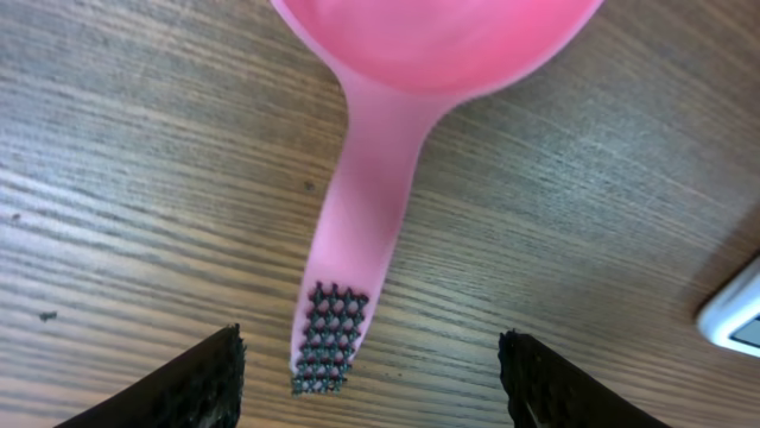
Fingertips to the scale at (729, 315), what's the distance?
174 millimetres

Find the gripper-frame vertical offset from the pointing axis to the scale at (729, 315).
down by 43 millimetres

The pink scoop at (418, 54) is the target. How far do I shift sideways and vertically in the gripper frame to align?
right by 11 millimetres / up by 66 millimetres

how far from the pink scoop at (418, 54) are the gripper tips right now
76 millimetres

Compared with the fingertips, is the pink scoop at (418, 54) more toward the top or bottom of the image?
top

